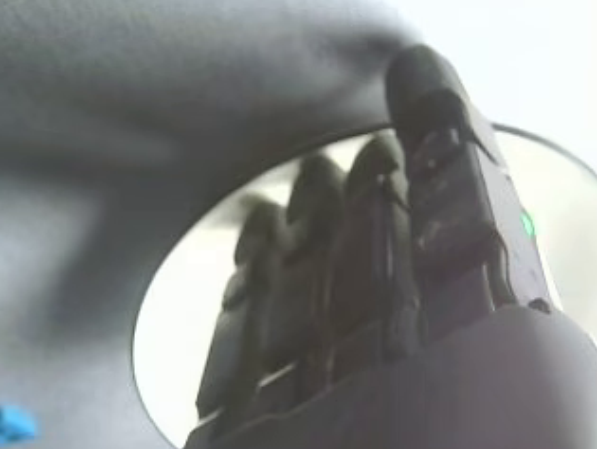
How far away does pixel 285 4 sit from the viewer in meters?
0.155

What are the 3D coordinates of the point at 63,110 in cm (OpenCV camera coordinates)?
(-5.9, -2.9, 15.7)

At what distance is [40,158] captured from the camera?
0.167 meters

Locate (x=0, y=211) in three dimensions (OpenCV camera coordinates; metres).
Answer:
(-0.087, -0.004, 0.176)

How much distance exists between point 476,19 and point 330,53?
1.57 inches

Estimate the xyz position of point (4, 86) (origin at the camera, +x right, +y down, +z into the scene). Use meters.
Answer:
(-0.070, -0.033, 0.147)

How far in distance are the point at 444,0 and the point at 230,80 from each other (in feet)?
0.186

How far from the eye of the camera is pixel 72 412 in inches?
12.11

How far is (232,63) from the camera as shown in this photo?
163 mm

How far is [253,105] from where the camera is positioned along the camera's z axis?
0.573 feet

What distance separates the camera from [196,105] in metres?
0.169

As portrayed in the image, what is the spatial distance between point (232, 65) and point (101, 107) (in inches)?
1.37

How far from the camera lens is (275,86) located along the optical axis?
0.172 m

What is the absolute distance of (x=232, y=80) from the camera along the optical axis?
16.7cm

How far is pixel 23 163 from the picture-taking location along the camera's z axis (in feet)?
0.545
